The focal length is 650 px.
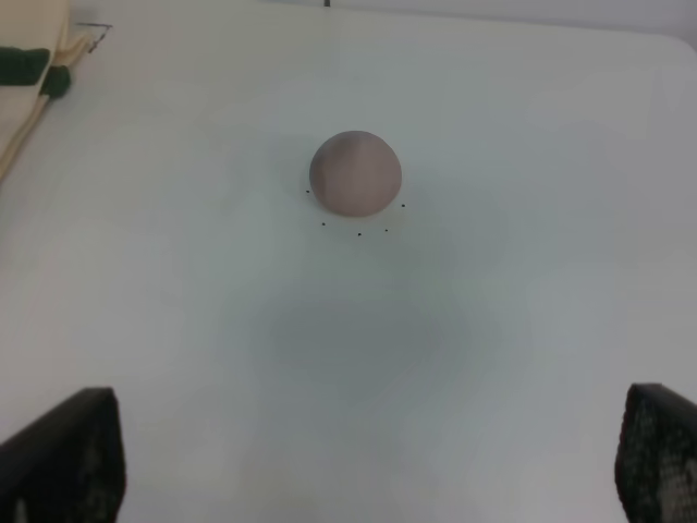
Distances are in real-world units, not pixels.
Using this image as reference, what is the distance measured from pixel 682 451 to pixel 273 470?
27.3 cm

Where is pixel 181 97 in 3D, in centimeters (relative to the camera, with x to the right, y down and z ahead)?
(-13.5, -13.8, 54.1)

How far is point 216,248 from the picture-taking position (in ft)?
1.440

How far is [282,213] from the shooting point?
461 millimetres

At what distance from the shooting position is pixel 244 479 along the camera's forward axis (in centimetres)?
34.2

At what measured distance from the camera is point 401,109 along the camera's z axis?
539 mm

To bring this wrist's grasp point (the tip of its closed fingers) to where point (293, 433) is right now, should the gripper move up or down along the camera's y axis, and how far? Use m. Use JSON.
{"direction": "down", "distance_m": 0.061}

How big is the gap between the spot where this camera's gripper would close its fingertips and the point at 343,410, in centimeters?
25.4

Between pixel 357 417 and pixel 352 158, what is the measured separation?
16.0 centimetres

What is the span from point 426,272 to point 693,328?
16.7 cm

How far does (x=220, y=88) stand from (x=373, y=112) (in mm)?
129

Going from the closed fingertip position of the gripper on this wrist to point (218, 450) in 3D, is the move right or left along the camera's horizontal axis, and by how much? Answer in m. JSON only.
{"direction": "left", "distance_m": 0.073}

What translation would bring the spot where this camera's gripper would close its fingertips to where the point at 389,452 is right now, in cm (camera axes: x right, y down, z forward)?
(1.9, 7.0, 23.4)

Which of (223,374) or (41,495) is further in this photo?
(223,374)

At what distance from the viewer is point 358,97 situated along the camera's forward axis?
54.7 cm

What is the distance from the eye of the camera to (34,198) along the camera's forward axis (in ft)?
1.514

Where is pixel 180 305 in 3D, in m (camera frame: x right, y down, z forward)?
(-0.103, 0.025, 0.410)

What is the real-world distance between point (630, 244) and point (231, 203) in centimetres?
27.8

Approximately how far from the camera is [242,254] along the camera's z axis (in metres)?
0.437

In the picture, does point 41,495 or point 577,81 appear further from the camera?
point 577,81

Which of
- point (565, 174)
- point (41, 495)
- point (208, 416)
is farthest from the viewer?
point (565, 174)

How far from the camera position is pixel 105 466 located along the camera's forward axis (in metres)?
0.112

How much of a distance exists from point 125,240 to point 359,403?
195mm

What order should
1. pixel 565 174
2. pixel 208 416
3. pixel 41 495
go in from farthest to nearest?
pixel 565 174 → pixel 208 416 → pixel 41 495

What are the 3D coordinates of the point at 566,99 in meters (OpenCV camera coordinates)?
(0.184, -0.139, 0.552)

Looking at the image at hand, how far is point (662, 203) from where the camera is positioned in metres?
0.479
